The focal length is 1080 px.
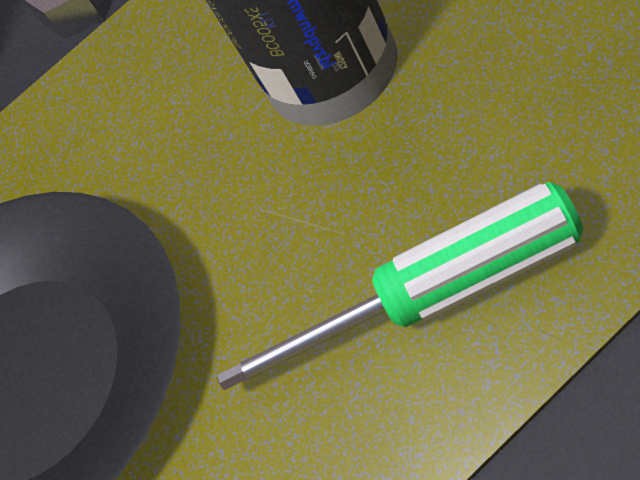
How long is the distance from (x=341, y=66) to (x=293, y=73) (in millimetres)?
19

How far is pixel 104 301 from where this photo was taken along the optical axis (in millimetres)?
439

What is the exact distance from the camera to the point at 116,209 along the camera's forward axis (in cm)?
44.2

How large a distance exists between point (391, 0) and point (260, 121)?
0.261 feet

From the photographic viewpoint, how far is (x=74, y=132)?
1.651ft

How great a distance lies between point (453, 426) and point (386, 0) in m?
0.203

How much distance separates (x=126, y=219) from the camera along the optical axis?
0.438 meters

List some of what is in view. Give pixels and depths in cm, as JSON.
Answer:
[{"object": "screwdriver", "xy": [445, 271], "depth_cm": 36.8}]

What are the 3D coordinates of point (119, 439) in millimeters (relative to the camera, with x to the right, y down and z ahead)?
(-73, 72, 390)

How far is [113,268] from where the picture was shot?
1.438 feet

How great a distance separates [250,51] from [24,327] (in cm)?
14.8

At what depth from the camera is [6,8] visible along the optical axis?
0.575 meters

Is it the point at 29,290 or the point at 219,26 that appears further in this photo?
the point at 219,26

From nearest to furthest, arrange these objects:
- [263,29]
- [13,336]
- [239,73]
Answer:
[263,29], [13,336], [239,73]

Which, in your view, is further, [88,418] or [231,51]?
[231,51]

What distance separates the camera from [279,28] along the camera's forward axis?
40.2 centimetres

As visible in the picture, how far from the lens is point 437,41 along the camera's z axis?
1.489ft

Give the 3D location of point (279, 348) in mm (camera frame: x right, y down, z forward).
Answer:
(-14, 39, 385)
